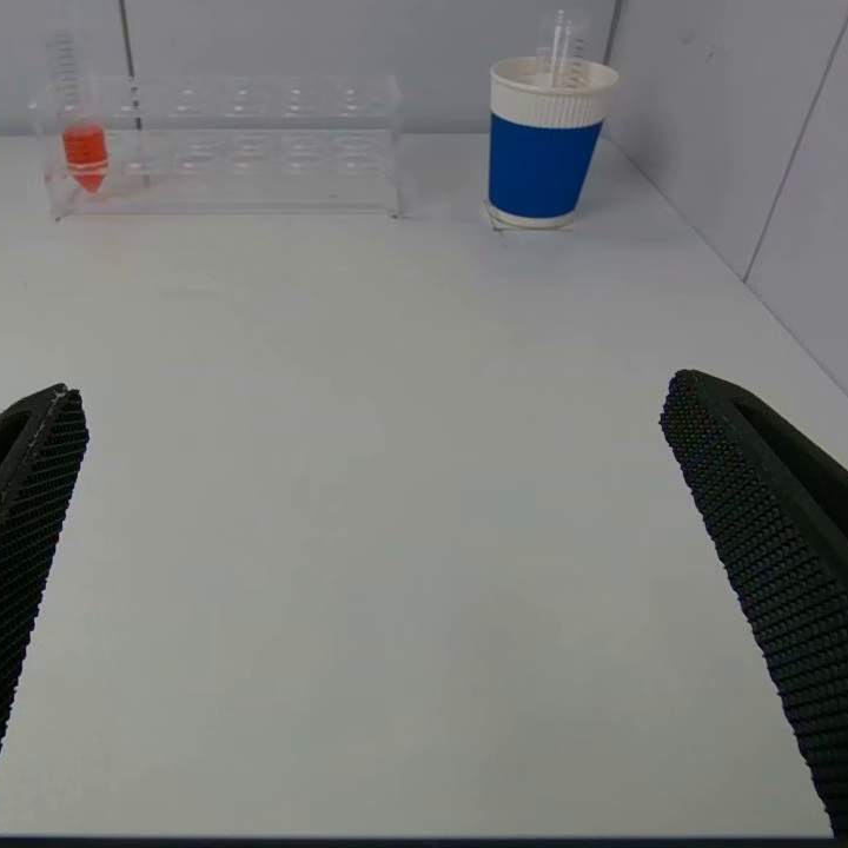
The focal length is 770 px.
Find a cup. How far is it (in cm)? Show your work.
Position in the image: (548, 116)
Endpoints: (551, 228), (553, 87)
Size in pixels = sqrt((553 - 551)**2 + (228 - 87)**2) = 141 px
Actual size ~ 8.8 cm
Distance = focal length * actual size / size in pixels = 770 * 8.8 / 141 = 48.1 cm
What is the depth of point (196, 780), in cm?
21.8
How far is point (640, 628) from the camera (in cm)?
25.9
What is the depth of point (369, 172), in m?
0.549
